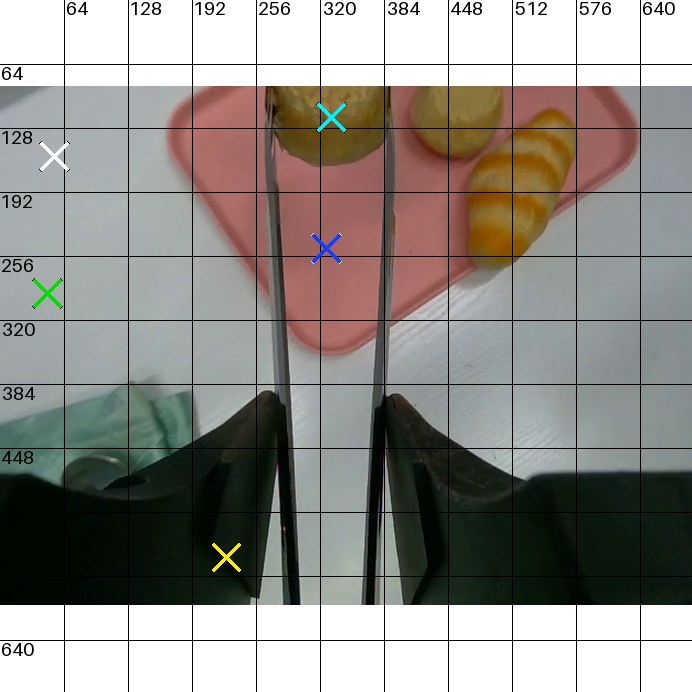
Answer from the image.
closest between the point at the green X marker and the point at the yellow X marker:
the point at the yellow X marker
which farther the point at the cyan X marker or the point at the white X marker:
the point at the white X marker
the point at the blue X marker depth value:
314mm
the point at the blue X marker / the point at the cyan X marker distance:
159mm
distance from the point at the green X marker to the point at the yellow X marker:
306mm
